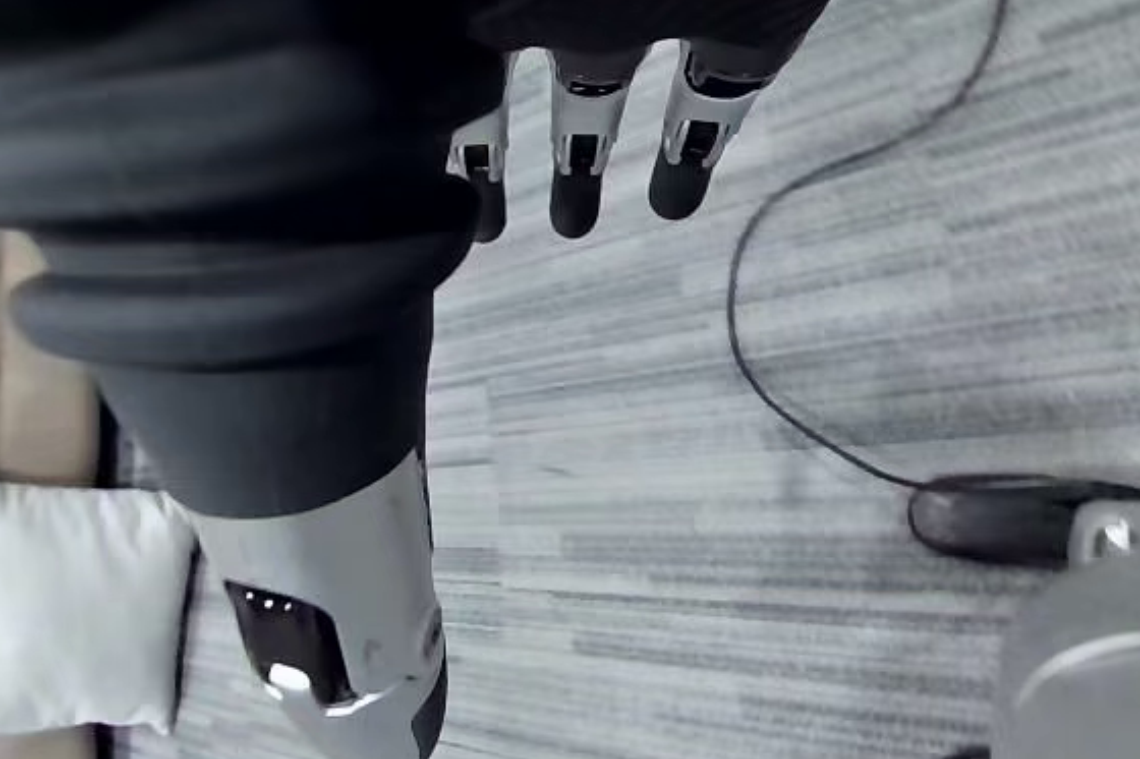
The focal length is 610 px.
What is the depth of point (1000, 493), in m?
0.50
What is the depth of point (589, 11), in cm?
7.1
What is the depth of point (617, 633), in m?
0.65
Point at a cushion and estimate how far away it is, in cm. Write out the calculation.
Position in the image: (43, 605)
Edges: (17, 734), (42, 487)
Size in the image = sqrt((42 - 17)^2 + (734 - 487)^2) = 248 px
Physical size: about 37.3 cm
Distance = focal length * physical size / size in the image = 610 * 37.3 / 248 = 91.7 cm
